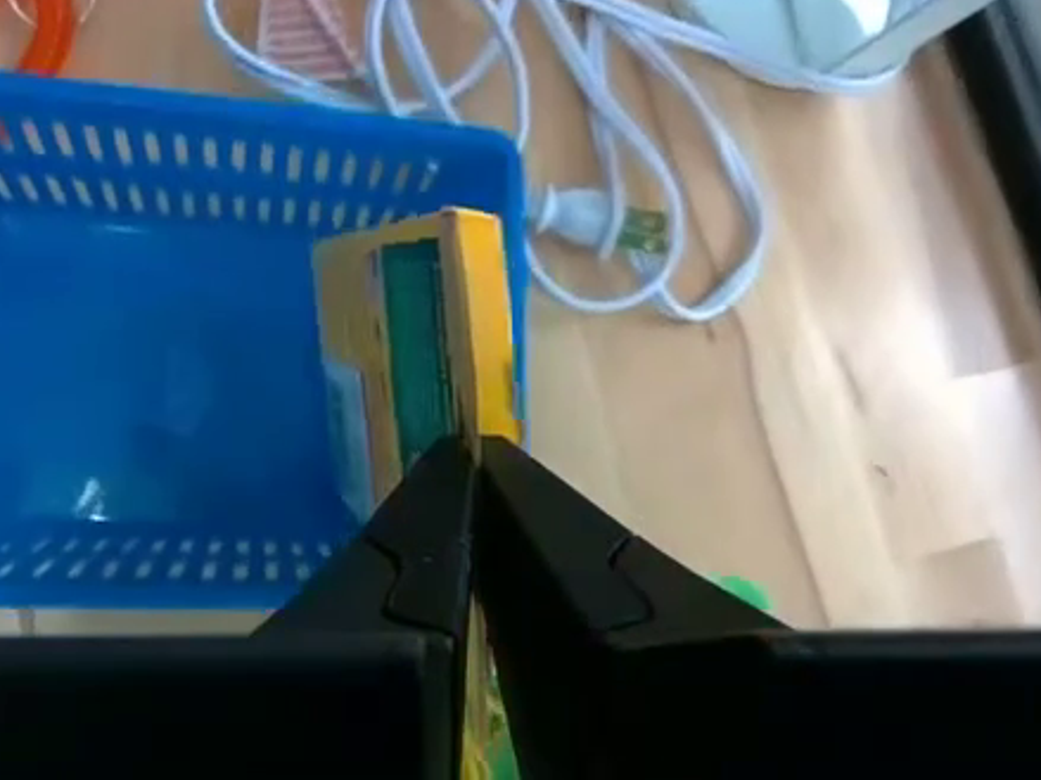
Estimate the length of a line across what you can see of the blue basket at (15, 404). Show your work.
Real size ≈ 11.6 cm
Edge pixels: (120, 609), (176, 93)
Size in the image = √((176 − 120)² + (609 − 93)²) = 519 px
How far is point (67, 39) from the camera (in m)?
0.23
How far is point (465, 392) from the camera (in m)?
0.11
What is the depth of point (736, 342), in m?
0.26
